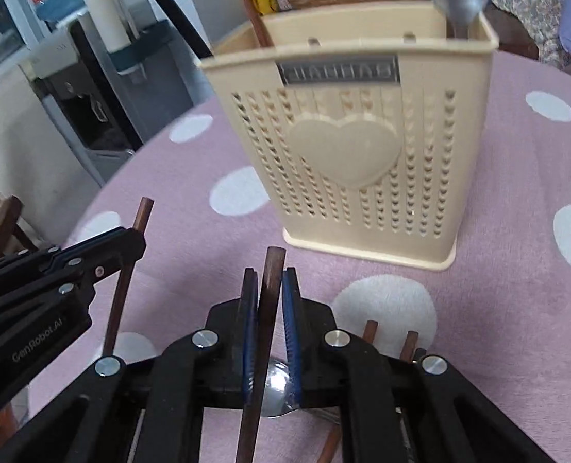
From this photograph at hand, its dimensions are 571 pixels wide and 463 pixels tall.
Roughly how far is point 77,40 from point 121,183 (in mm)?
490

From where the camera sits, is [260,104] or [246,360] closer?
[246,360]

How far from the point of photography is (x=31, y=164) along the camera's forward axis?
75.6cm

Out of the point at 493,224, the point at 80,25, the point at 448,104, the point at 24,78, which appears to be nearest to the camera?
the point at 448,104

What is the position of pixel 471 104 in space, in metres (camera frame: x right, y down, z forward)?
(0.075, -0.048, 0.102)

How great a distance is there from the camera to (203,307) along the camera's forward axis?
0.23m

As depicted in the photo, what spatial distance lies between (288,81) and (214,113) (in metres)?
0.34

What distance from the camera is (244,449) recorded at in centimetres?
10.8

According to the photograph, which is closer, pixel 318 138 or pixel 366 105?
pixel 366 105

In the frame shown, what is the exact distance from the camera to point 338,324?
0.20 m

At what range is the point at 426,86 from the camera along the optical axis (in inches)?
4.11

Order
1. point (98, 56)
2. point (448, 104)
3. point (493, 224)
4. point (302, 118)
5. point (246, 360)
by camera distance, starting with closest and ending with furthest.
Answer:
point (246, 360) → point (448, 104) → point (302, 118) → point (493, 224) → point (98, 56)

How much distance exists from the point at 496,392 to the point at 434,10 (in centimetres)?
21.6

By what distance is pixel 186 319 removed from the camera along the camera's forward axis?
8.98 inches

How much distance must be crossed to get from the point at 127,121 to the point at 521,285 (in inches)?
35.09

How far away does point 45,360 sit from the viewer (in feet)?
0.24

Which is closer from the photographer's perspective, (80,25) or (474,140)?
(474,140)

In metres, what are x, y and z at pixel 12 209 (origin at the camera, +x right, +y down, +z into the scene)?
(-0.525, -0.025, 0.443)

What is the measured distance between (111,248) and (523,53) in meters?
0.64

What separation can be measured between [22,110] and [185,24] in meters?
0.98

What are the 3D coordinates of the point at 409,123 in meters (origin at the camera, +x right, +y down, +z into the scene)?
(0.054, -0.045, 0.123)

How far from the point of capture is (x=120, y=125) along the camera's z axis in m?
0.73

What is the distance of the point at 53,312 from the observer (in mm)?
85
